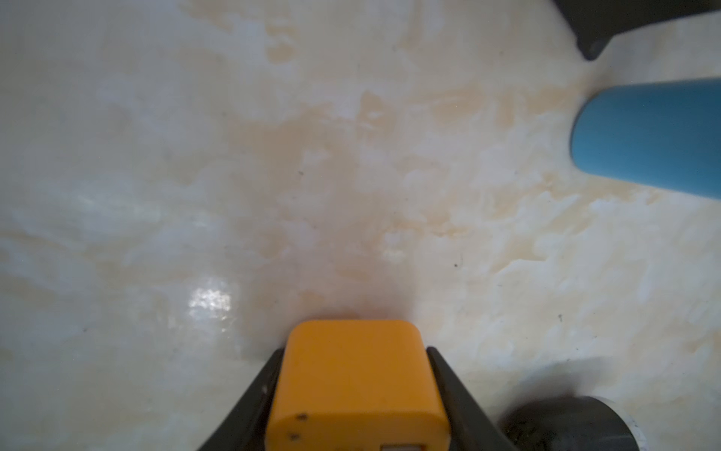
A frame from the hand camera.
Camera distance of the blue cylinder at (648, 136)? Reply in plain English.
Approximately 7.3cm.
Operator question: how far should I jog the arm left/right and up/down to center on the blue cylinder at (648, 136)? Reply in plain English.
Translate 8.5cm to the right and 7.5cm up.
